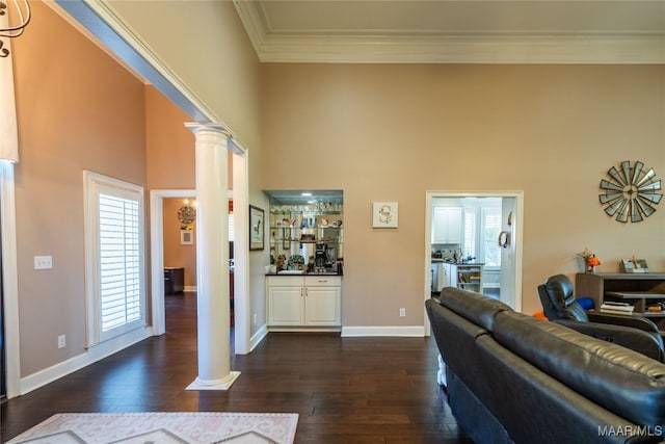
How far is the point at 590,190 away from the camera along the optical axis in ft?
13.6

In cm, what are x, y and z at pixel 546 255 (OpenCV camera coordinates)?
(315, 49, 415)

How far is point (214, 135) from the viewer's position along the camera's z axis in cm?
266

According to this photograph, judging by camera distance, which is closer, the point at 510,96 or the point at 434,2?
the point at 434,2

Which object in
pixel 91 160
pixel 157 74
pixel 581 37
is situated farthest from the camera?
pixel 581 37

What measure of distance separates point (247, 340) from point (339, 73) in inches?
154

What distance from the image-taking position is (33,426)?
83.7 inches

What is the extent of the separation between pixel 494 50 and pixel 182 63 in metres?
4.22

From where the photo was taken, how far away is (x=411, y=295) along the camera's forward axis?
415cm

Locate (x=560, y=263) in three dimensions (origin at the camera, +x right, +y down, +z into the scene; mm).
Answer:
(3356, 612, 4137)

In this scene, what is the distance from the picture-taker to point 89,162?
3240 millimetres

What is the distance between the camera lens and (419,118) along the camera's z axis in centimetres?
418

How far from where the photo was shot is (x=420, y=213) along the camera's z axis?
4180mm

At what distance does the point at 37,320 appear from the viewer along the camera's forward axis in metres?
2.67

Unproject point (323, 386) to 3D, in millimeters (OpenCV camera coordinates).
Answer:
(-85, 1575, 2697)

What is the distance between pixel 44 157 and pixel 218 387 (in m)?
2.82

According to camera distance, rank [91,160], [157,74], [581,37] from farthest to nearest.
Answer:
[581,37] > [91,160] > [157,74]

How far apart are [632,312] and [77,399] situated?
6192 mm

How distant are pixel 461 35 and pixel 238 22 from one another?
3025 mm

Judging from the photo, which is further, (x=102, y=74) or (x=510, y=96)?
(x=510, y=96)

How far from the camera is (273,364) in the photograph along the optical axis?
3.18 metres

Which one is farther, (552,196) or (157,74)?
(552,196)

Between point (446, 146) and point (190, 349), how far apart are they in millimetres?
4498
